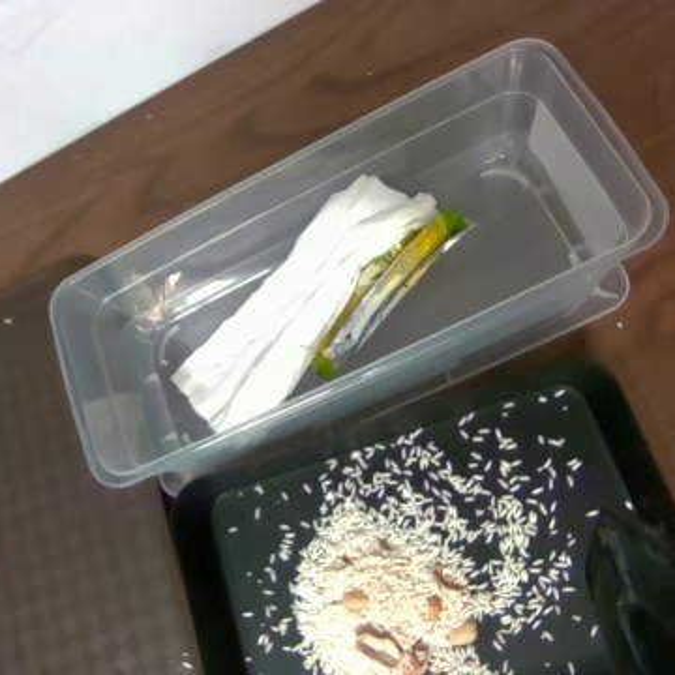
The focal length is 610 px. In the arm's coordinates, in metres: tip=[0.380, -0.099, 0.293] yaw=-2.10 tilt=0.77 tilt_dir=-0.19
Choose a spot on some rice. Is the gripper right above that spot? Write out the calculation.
Rice: pixel (415, 574)
Going straight down, the gripper lands at: (429, 527)
Gap right in the picture: about -0.010 m
Gap up in the picture: about -0.027 m
Picture right, in the arm's axes = (cos(yaw), sin(yaw)) = (cos(-2.10), sin(-2.10)) = (-0.505, -0.863)
Picture up, in the arm's axes = (-sin(yaw), cos(yaw)) = (0.863, -0.505)
Move = gap right * picture right + gap up * picture up = -0.010 * (-0.505, -0.863) + (-0.027) * (0.863, -0.505) = (-0.018, 0.022) m
New position = tip + move = (0.380, -0.099) + (-0.018, 0.022) = (0.362, -0.077) m
Distance to move = sqrt((-0.018)^2 + 0.022^2) = 0.028 m
Lined up (within 0.02 m)? 0.028 >= 0.02, so no
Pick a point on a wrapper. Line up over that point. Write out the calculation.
Wrapper: pixel (394, 282)
Going straight down, the gripper lands at: (429, 527)
Gap right in the picture: about -0.011 m
Gap up in the picture: about 0.149 m
Picture right, in the arm's axes = (cos(yaw), sin(yaw)) = (cos(-2.10), sin(-2.10)) = (-0.505, -0.863)
Picture up, in the arm's axes = (-sin(yaw), cos(yaw)) = (0.863, -0.505)
Move = gap right * picture right + gap up * picture up = -0.011 * (-0.505, -0.863) + 0.149 * (0.863, -0.505) = (0.134, -0.066) m
New position = tip + move = (0.380, -0.099) + (0.134, -0.066) = (0.514, -0.165) m
Distance to move = sqrt(0.134^2 + (-0.066)^2) = 0.149 m
Lined up before moving (within 0.02 m)? 0.149 >= 0.02, so no
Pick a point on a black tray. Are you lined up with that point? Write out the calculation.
Black tray: pixel (246, 561)
Going straight down, the gripper lands at: (429, 527)
Gap right in the picture: about -0.117 m
Gap up in the picture: about -0.022 m
Picture right, in the arm's axes = (cos(yaw), sin(yaw)) = (cos(-2.10), sin(-2.10)) = (-0.505, -0.863)
Picture up, in the arm's axes = (-sin(yaw), cos(yaw)) = (0.863, -0.505)
Move = gap right * picture right + gap up * picture up = -0.117 * (-0.505, -0.863) + (-0.022) * (0.863, -0.505) = (0.040, 0.112) m
New position = tip + move = (0.380, -0.099) + (0.040, 0.112) = (0.420, 0.013) m
Distance to move = sqrt(0.040^2 + 0.112^2) = 0.119 m
Lined up (within 0.02 m)? 0.119 >= 0.02, so no
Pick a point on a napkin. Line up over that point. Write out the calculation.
Napkin: pixel (285, 308)
Going straight down, the gripper lands at: (429, 527)
Gap right in the picture: about -0.084 m
Gap up in the picture: about 0.140 m
Picture right, in the arm's axes = (cos(yaw), sin(yaw)) = (cos(-2.10), sin(-2.10)) = (-0.505, -0.863)
Picture up, in the arm's axes = (-sin(yaw), cos(yaw)) = (0.863, -0.505)
Move = gap right * picture right + gap up * picture up = -0.084 * (-0.505, -0.863) + 0.140 * (0.863, -0.505) = (0.163, 0.002) m
New position = tip + move = (0.380, -0.099) + (0.163, 0.002) = (0.543, -0.097) m
Distance to move = sqrt(0.163^2 + 0.002^2) = 0.163 m
Lined up before moving (within 0.02 m)? 0.163 >= 0.02, so no
